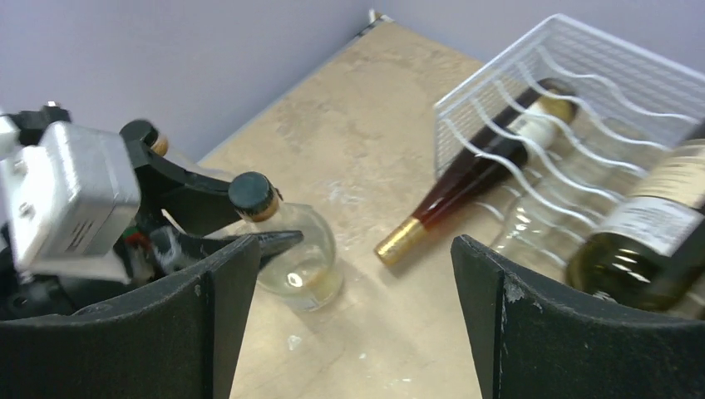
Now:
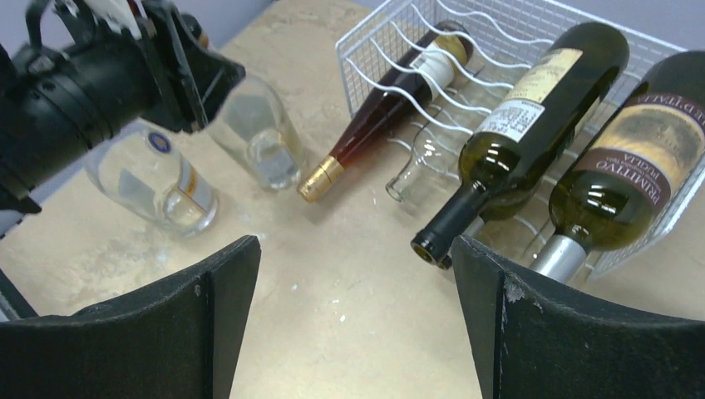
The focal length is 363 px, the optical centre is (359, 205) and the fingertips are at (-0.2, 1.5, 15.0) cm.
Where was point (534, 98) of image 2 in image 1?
[683, 200]
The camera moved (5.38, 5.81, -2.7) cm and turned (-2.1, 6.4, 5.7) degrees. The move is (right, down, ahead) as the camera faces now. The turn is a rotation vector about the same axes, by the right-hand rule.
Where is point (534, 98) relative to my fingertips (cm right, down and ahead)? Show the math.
Same point in image 1: (683, 200)
Lens distortion: small
Without the rotation = (683, 200) rotated by (2.1, -6.4, -5.7) degrees = (615, 160)
Parallax in x = 615 − 534 = 81 px
Pixels from centre = 615 − 359 = 256 px
Depth = (focal length × move right − pixels from centre × move ahead) / parallax = (363 × 5.38 − 256 × (-2.7)) / 81 = (1952.94 − (-691.2)) / 81 = 2644.14 / 81 = 32.6 cm
Right of the camera ≈ 16.0 cm
Down from the camera ≈ -9.7 cm
From the fingertips = (right, down, depth) − fingertips = (16.0, -9.7, 32.6) − (-0.2, 1.5, 15.0) = (16.2, -11.2, 17.6) cm
Between the fingers? no
